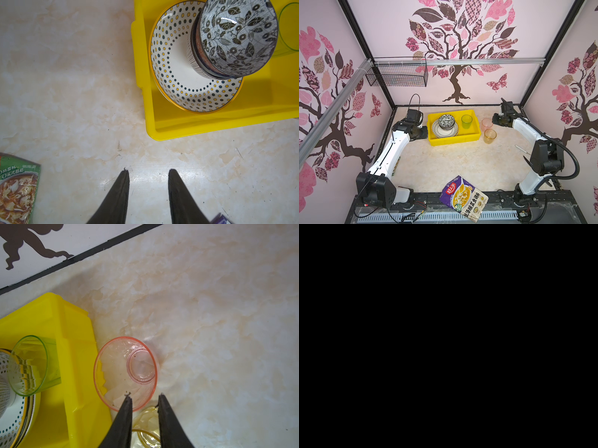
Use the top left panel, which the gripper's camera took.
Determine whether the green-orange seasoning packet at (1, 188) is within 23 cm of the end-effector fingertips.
No.
